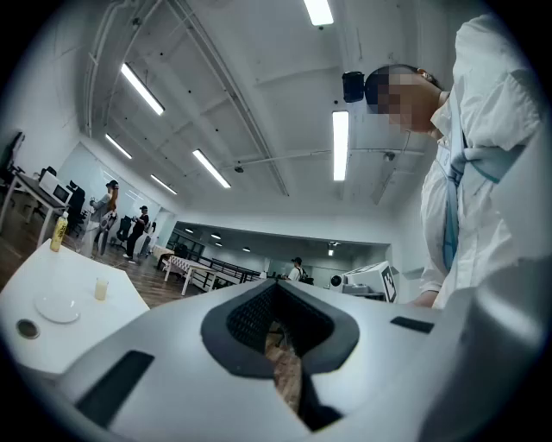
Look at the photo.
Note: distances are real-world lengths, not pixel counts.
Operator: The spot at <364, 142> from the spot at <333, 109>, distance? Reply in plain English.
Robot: The segment joining the spot at <364, 142> and the spot at <333, 109> has a length of 0.78 m.
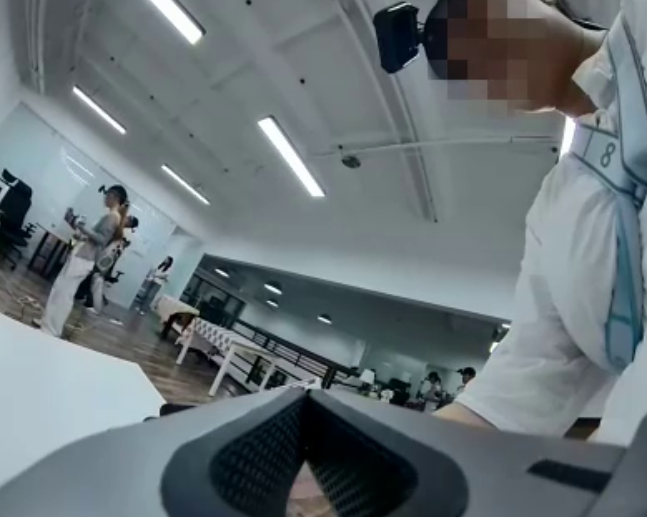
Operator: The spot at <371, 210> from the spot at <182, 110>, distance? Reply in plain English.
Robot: The segment joining the spot at <371, 210> and the spot at <182, 110> has a length of 3.61 m.
